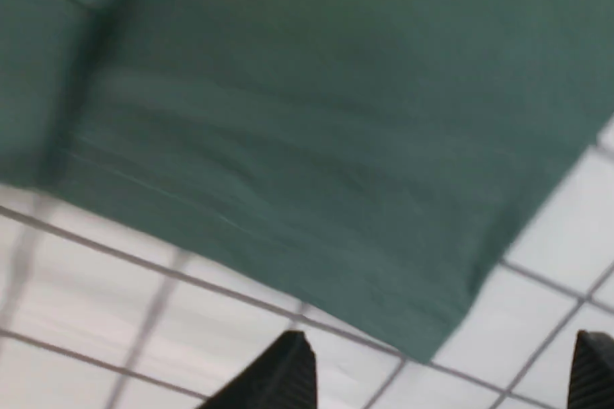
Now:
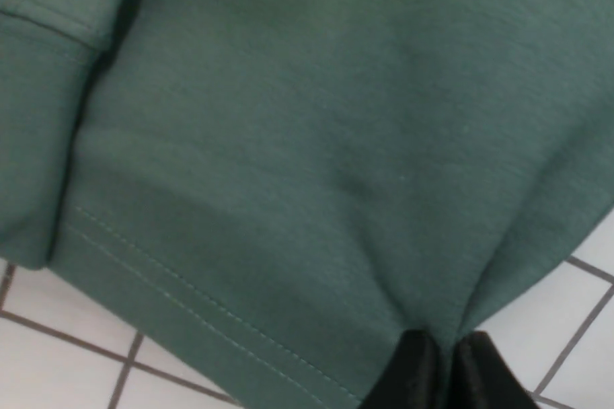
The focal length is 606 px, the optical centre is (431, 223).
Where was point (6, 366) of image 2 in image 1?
[26, 392]
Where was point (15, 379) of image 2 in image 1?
[34, 402]
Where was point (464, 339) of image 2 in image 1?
on the gripper
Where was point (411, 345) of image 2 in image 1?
on the gripper
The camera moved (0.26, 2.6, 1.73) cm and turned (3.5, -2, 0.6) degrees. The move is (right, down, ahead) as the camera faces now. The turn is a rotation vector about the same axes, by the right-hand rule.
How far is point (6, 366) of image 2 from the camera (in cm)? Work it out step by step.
In image 1: (26, 392)
Lens distortion: small
With the camera's turn undone = (26, 392) rotated by (-3.5, 2, -0.6) degrees = (51, 432)
Shift in y = 432 − 366 = 66 px
Pixels from centre = 432 − 223 = 209 px
Depth = (focal length × move down − pixels from centre × move ahead) / shift = (606 × 2.6 − 209 × 1.73) / 66 = (1575.6 − 361.57) / 66 = 1214.03 / 66 = 18.4 cm
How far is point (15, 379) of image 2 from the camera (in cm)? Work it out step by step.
In image 1: (34, 402)
Lens distortion: small
With the camera's turn undone = (34, 402) rotated by (-3.5, 2, -0.6) degrees = (58, 443)
Shift in y = 443 − 379 = 64 px
Pixels from centre = 443 − 223 = 220 px
Depth = (focal length × move down − pixels from centre × move ahead) / shift = (606 × 2.6 − 220 × 1.73) / 64 = (1575.6 − 380.6) / 64 = 1195 / 64 = 18.7 cm
